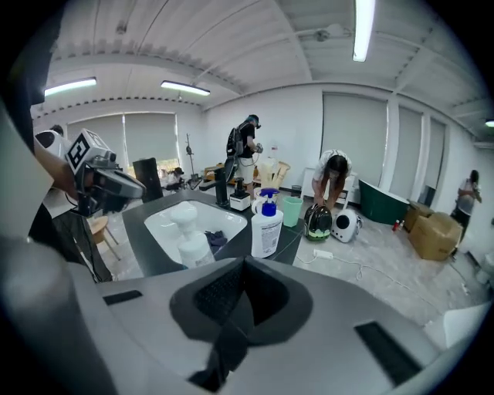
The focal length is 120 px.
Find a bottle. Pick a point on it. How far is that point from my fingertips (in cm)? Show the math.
Where the fingertips would meet: pixel (239, 254), depth ≈ 10.7 cm
Bottle: pixel (266, 227), depth ≈ 23.5 cm
Ahead = object depth − fingertip depth = 23.5 − 10.7 = 12.8 cm
Right of the fingertips ≈ 4.9 cm
Down from the fingertips ≈ 0.6 cm
Distance = √(ahead² + right² + down²) = √(12.8² + 4.9² + 0.6²) = 13.7 cm
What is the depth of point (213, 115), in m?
3.48
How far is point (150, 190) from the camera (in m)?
2.44
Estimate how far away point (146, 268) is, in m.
0.21
